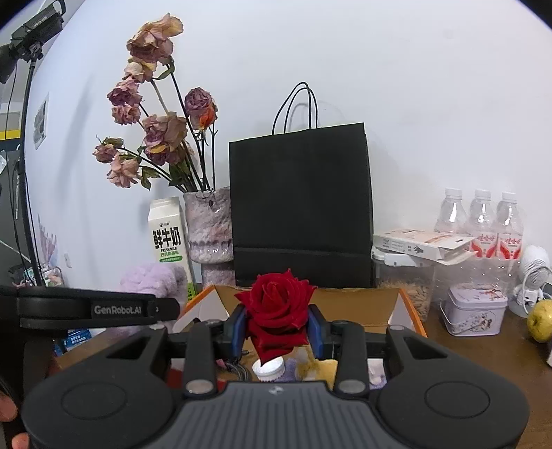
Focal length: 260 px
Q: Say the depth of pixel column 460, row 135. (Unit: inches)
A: The estimated depth of pixel column 460, row 135 from the camera is 14.8 in.
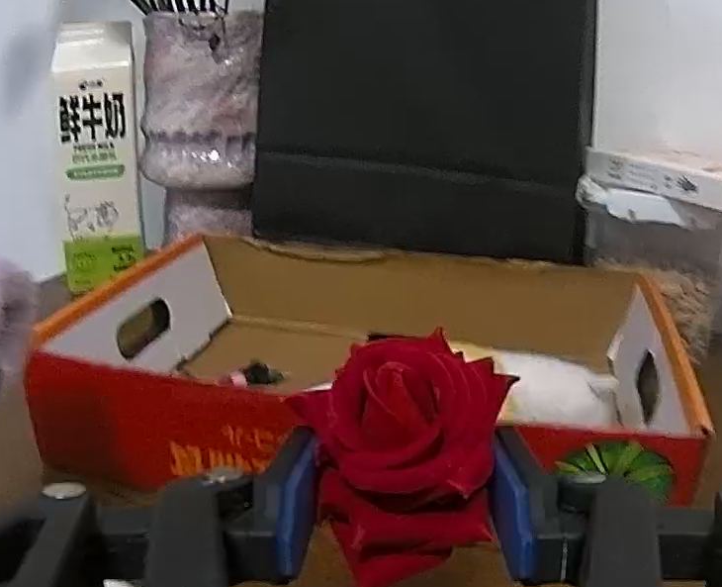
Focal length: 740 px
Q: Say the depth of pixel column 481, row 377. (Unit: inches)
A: The estimated depth of pixel column 481, row 377 from the camera is 5.2 in.
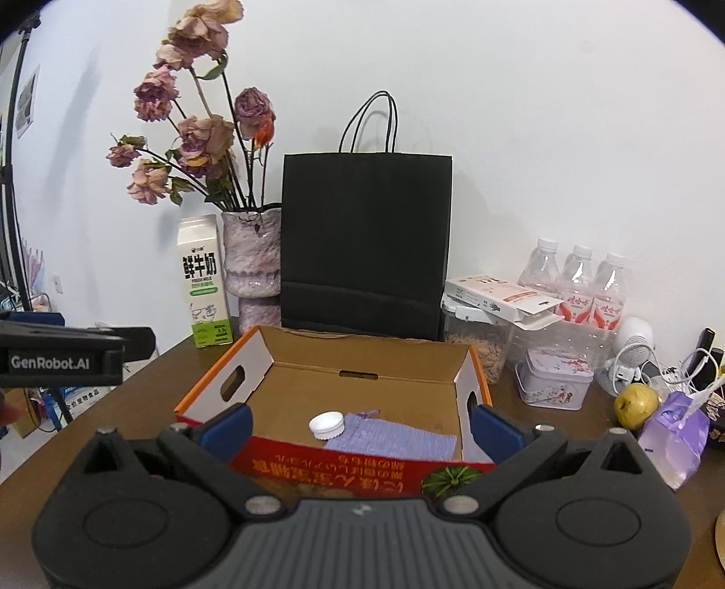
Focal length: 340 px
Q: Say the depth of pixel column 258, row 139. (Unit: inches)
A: The estimated depth of pixel column 258, row 139 from the camera is 13.0 in.
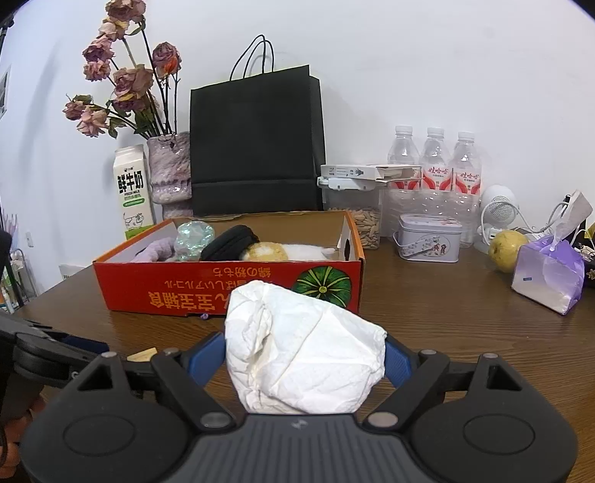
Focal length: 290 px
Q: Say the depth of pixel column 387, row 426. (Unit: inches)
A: The estimated depth of pixel column 387, row 426 from the camera is 2.0 in.
